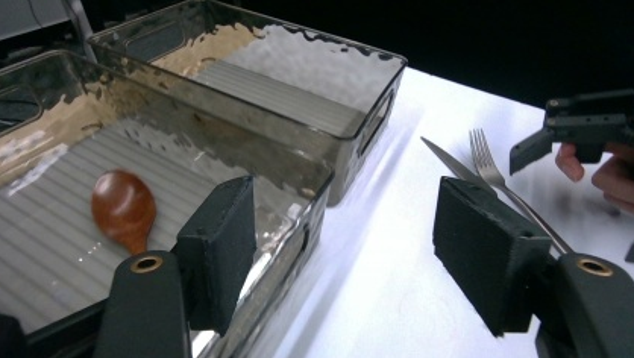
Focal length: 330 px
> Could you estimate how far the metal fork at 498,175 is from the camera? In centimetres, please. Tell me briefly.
Roughly 31.9cm from the viewpoint.
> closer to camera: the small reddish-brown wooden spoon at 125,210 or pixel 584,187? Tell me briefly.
That's the small reddish-brown wooden spoon at 125,210.
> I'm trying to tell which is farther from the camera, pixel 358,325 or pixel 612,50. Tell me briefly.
Pixel 612,50, I'd say.
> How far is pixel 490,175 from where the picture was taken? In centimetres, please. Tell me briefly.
It's roughly 32.0cm from the lens.
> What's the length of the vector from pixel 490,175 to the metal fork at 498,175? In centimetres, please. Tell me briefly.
Somewhere around 0.7cm.
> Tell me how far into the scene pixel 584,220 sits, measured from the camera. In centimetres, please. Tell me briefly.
Depth: 29.9cm.
